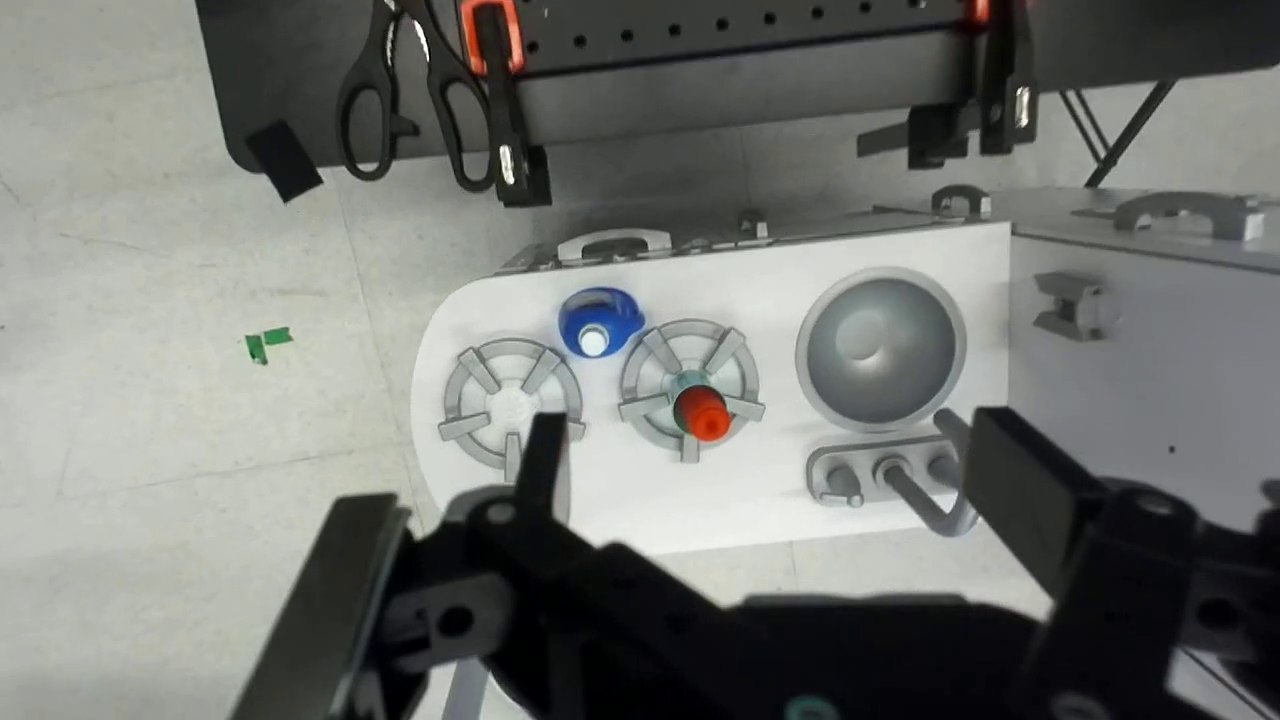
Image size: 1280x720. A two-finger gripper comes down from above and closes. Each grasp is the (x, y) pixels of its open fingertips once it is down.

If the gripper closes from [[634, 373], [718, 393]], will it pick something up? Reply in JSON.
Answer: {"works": false, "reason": "finger_hits_object"}

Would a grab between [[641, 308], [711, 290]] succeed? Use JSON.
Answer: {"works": false, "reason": "misses"}

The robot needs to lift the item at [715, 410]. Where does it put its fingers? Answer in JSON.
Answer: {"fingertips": [[664, 417], [737, 401]]}

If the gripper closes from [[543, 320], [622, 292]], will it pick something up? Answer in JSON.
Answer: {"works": false, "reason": "misses"}

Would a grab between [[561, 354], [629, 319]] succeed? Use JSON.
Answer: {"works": true}

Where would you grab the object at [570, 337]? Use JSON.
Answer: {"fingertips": [[555, 336], [634, 355]]}

